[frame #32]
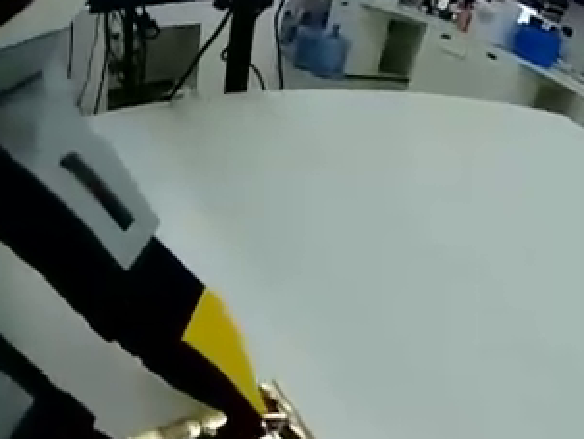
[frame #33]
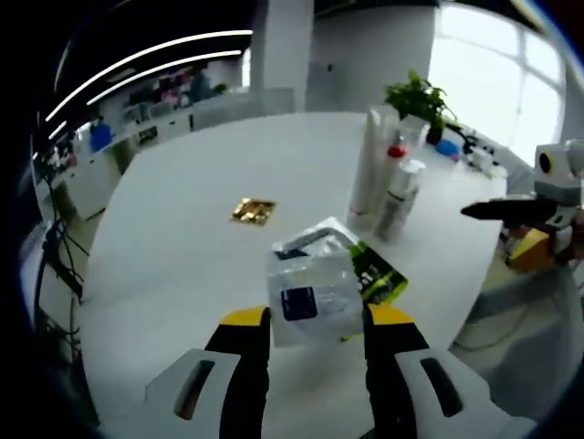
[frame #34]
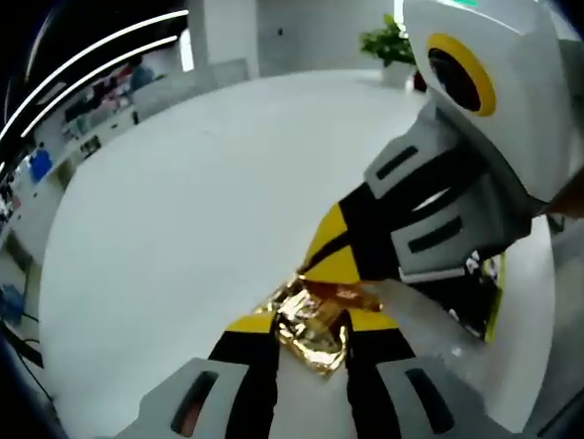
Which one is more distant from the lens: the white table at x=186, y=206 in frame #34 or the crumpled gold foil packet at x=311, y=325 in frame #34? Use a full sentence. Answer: Between the white table at x=186, y=206 in frame #34 and the crumpled gold foil packet at x=311, y=325 in frame #34, the more distant from the lens is the white table.
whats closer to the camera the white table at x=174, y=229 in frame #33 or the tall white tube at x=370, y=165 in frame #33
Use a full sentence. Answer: Between the tall white tube at x=370, y=165 in frame #33 and the white table at x=174, y=229 in frame #33, the nearer to the camera turns out to be the tall white tube.
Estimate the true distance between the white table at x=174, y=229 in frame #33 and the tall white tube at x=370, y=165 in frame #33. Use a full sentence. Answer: The distance separating the white table at x=174, y=229 in frame #33 and the tall white tube at x=370, y=165 in frame #33 is roughly 33.1 cm.
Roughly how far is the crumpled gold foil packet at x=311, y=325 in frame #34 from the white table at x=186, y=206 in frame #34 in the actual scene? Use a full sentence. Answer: The straight-line distance between the crumpled gold foil packet at x=311, y=325 in frame #34 and the white table at x=186, y=206 in frame #34 is 17.6 cm.
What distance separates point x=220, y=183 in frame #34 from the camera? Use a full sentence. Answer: The distance from the camera to point x=220, y=183 in frame #34 is 23.3 cm.
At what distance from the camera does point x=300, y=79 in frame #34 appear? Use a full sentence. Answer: Point x=300, y=79 in frame #34 lies at roughly 78.0 cm from the camera.
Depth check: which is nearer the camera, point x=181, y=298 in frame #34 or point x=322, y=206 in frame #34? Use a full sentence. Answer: Measured from the camera, the closer of point x=181, y=298 in frame #34 and point x=322, y=206 in frame #34 is point x=181, y=298 in frame #34.
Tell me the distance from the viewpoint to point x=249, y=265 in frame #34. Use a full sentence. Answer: The distance from the camera to point x=249, y=265 in frame #34 is 15.4 cm.
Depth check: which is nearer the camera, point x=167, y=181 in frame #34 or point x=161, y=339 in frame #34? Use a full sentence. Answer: Of point x=167, y=181 in frame #34 and point x=161, y=339 in frame #34, the shallower in depth is point x=161, y=339 in frame #34.
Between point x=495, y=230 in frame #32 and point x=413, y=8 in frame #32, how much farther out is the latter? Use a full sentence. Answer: Point x=413, y=8 in frame #32 is farther from the camera than point x=495, y=230 in frame #32 by 287.3 cm.
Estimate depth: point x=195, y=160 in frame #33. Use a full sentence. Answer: The distance from the camera to point x=195, y=160 in frame #33 is 49.3 cm.
